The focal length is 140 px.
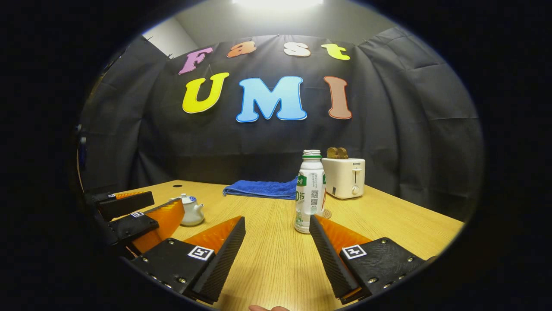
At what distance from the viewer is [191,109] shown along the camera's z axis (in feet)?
2.174

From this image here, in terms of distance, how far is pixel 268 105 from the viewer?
2.099ft

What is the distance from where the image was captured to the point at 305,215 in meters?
0.259

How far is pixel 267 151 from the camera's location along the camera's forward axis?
2.172 feet

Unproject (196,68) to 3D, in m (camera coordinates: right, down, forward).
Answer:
(-0.587, -0.753, 0.671)

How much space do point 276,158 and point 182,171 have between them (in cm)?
58.1

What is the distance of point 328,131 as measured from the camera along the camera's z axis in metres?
0.652

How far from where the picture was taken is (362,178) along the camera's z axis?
1.412 feet

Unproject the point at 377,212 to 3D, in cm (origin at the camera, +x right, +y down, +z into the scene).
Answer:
(30.3, 18.1, 29.9)

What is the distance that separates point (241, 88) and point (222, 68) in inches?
10.89

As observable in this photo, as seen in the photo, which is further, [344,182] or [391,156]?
[391,156]

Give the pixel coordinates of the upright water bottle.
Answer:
(310,192)

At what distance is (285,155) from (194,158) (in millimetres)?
515

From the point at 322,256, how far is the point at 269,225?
0.243 m

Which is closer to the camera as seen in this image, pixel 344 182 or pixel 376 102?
pixel 344 182

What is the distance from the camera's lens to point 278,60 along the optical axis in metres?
0.643

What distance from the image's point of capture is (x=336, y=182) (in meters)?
0.467
